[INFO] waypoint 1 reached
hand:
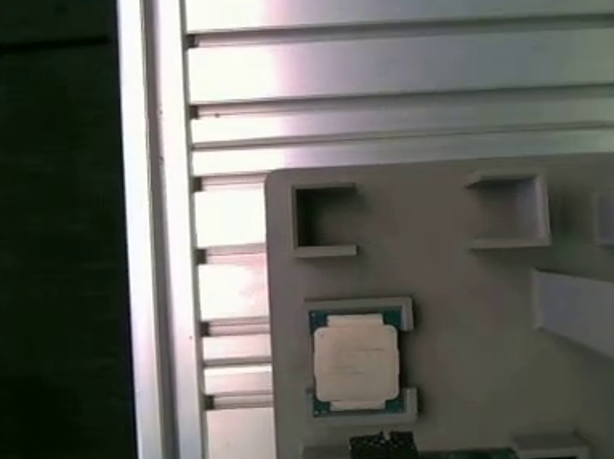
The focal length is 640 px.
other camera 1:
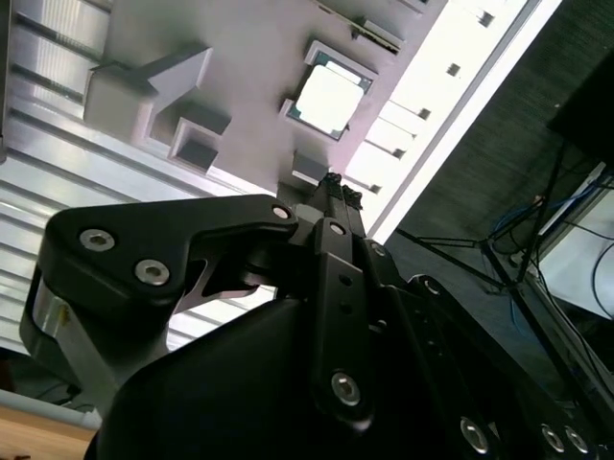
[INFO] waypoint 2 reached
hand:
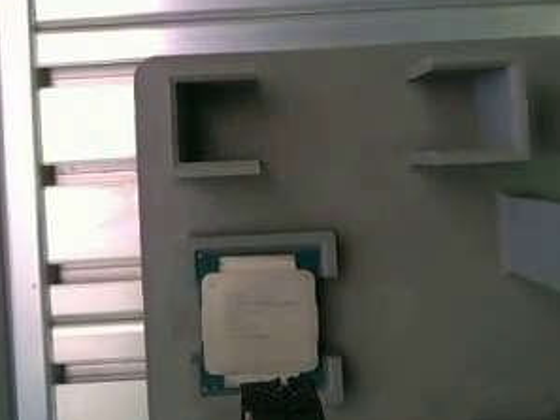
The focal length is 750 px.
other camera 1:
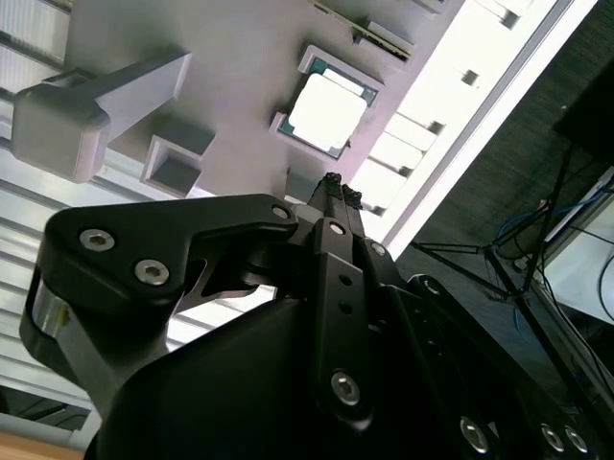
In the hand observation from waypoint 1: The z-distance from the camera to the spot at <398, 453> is 0.150 m.
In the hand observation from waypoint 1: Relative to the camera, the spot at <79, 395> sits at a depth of 1.209 m.
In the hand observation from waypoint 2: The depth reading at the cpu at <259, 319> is 0.285 m.
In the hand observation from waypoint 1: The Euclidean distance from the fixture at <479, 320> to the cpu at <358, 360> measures 0.070 m.
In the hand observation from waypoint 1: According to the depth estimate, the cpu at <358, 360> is 0.327 m from the camera.
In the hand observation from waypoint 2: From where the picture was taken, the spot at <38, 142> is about 0.298 m away.
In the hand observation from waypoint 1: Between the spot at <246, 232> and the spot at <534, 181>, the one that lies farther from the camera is the spot at <246, 232>.
